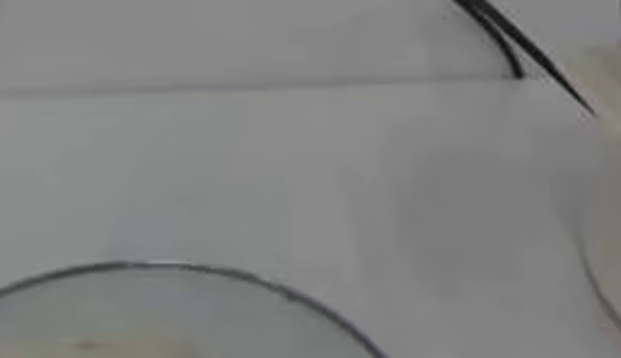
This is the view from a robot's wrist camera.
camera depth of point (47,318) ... 16.2in
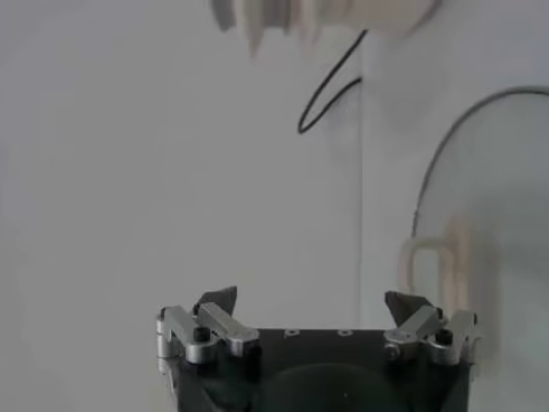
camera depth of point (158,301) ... 24.7in
